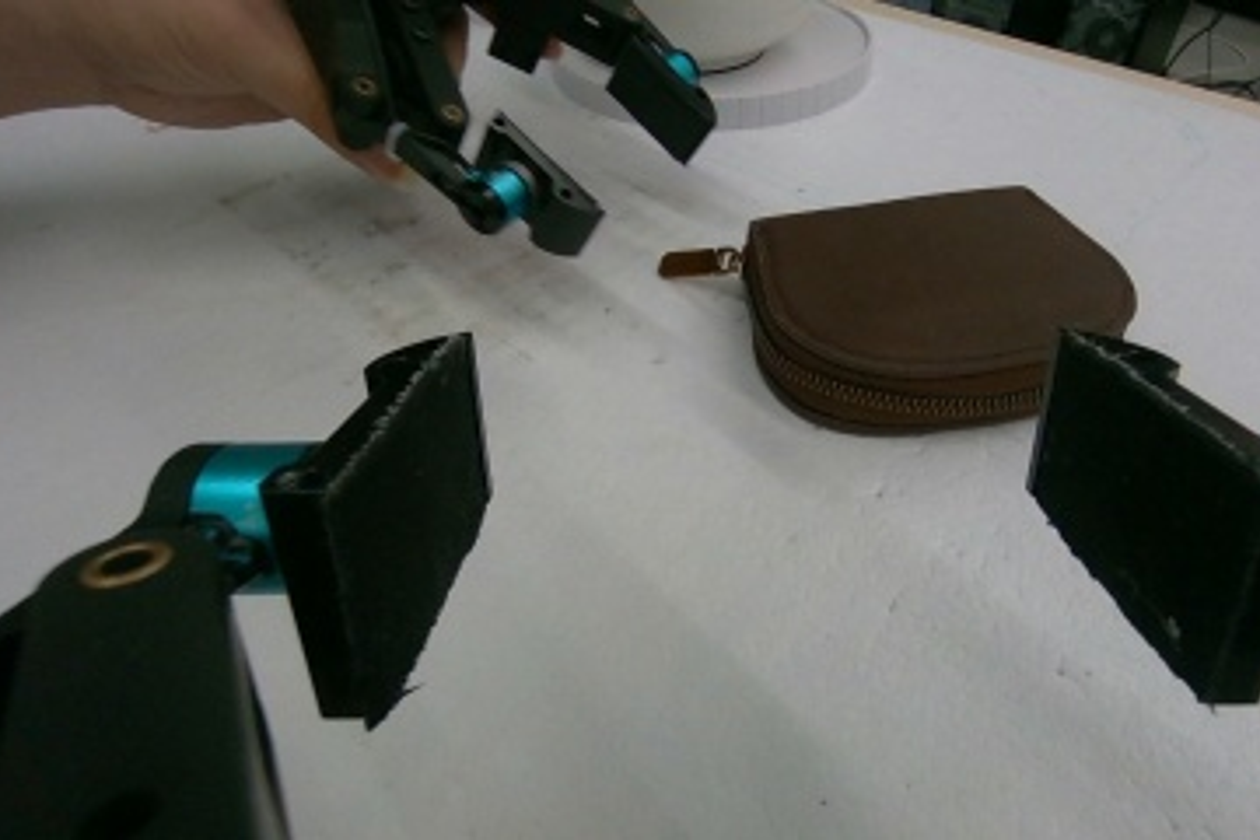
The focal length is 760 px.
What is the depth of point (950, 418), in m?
0.203
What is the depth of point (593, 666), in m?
0.165
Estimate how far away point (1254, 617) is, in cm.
7.4
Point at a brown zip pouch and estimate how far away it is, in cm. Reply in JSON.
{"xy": [918, 295], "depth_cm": 21.3}
